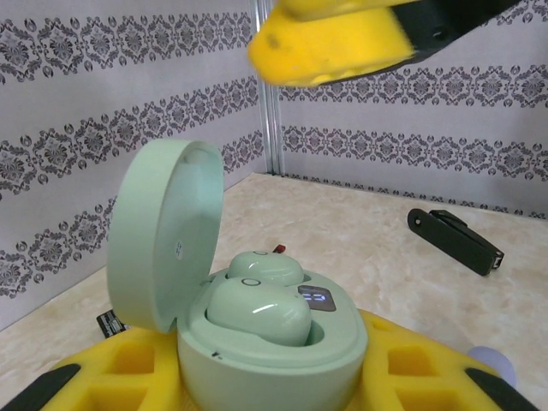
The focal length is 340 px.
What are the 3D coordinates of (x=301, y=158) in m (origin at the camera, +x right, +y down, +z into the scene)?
(0.089, -0.131, 0.893)

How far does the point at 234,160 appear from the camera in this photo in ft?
2.669

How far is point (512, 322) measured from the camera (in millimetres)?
391

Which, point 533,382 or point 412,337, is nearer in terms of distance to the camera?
point 412,337

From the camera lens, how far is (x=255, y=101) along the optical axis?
32.98 inches

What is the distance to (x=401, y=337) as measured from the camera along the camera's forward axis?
0.069 m

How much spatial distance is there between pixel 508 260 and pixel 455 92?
0.330 metres

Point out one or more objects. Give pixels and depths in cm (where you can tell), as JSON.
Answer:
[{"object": "lid", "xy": [163, 235]}, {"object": "mint-green charging case", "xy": [282, 360], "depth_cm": 5.4}]

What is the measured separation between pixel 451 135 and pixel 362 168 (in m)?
0.204

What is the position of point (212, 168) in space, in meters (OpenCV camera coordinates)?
(-0.015, -0.011, 0.090)

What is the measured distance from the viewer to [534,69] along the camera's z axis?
556 mm

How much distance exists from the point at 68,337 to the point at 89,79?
1.211ft

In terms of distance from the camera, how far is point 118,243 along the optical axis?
53 millimetres

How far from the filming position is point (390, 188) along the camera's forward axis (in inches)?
31.12

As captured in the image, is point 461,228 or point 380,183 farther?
point 380,183

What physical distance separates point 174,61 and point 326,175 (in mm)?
453

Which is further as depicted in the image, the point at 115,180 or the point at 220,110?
the point at 220,110

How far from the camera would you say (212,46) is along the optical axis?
2.253 feet
